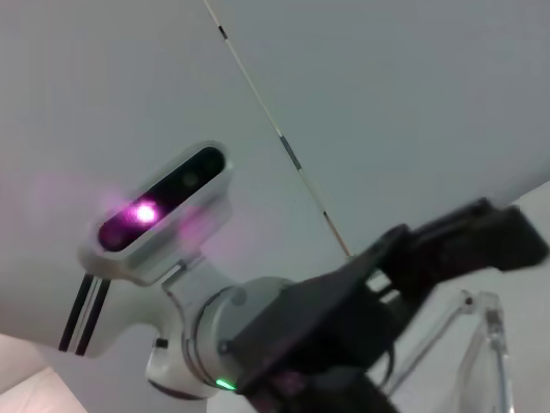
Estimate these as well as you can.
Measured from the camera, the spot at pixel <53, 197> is 28 in away.
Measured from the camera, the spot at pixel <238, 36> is 26 in away.
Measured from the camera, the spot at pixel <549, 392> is 17 in away.
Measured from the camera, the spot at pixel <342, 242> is 30 in away.
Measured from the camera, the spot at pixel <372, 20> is 27 in away.
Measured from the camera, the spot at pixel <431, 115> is 28 in away.
